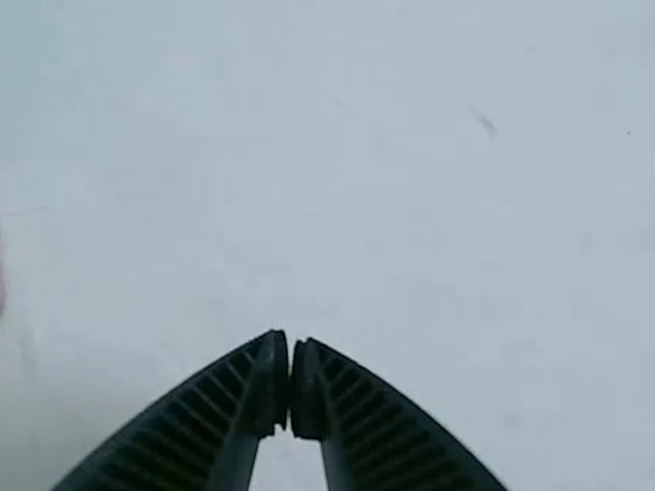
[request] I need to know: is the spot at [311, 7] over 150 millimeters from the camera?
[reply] yes
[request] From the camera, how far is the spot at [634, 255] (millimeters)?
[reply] around 245 millimeters
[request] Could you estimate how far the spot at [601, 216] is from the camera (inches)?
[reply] around 9.9 inches
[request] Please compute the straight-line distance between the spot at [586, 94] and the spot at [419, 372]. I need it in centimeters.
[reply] around 13.4 centimeters
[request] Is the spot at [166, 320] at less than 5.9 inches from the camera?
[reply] no
